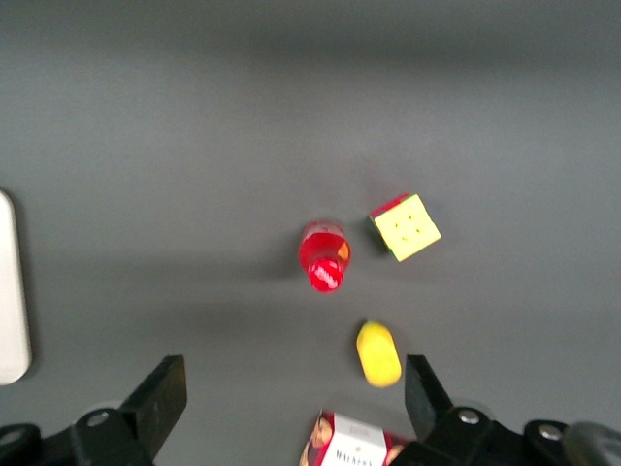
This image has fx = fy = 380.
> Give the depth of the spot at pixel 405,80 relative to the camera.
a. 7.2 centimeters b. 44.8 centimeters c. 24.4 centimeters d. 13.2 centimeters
b
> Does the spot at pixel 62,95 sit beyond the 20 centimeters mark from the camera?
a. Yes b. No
a
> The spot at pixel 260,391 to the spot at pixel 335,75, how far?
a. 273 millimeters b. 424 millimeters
b
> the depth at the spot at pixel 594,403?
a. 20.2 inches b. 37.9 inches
a
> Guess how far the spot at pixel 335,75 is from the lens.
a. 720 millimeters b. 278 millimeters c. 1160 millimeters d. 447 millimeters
d
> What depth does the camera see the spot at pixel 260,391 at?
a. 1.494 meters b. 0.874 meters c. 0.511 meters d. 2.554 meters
c
